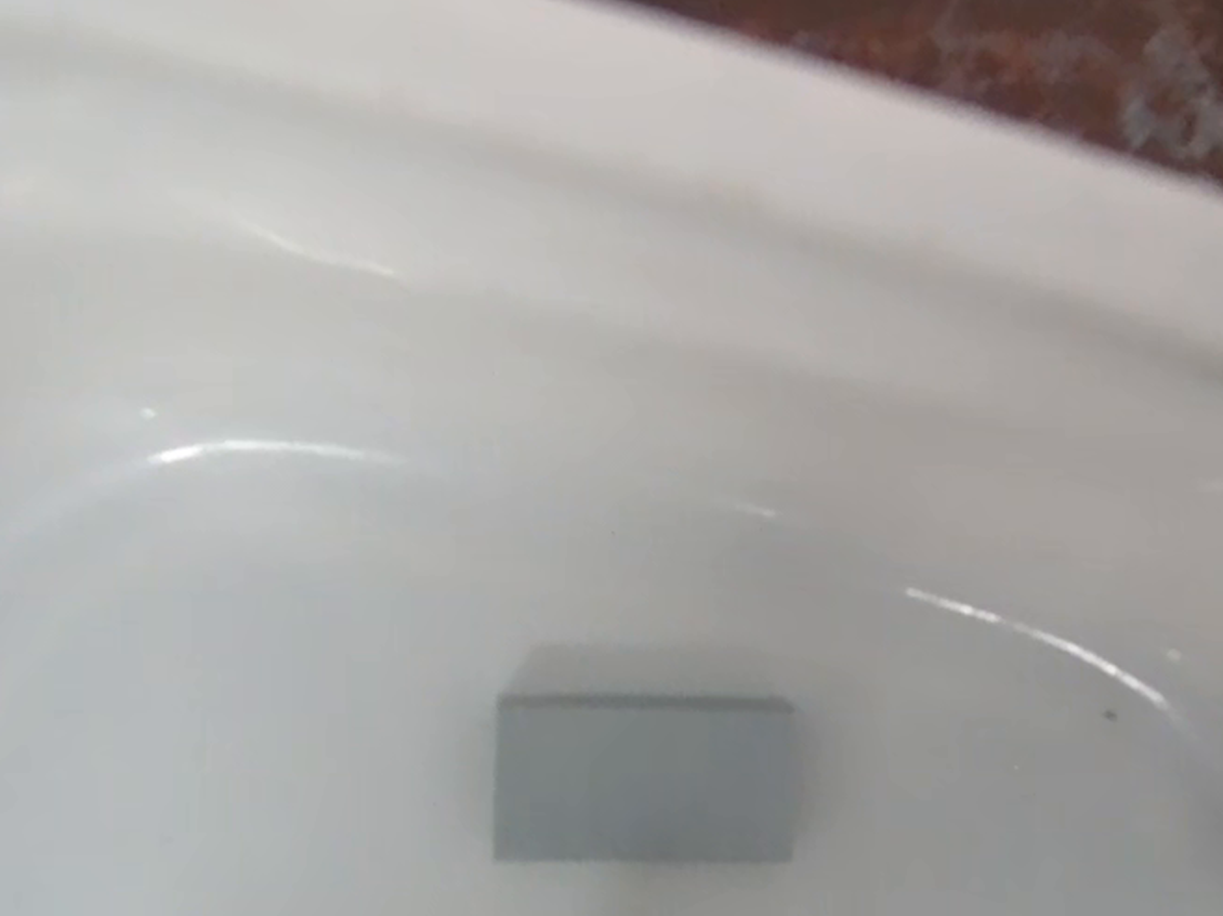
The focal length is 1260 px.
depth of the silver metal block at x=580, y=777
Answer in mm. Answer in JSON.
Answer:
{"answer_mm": 111}
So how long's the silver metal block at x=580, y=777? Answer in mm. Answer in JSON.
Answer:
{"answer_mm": 27}
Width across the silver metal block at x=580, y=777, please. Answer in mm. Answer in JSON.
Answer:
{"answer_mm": 14}
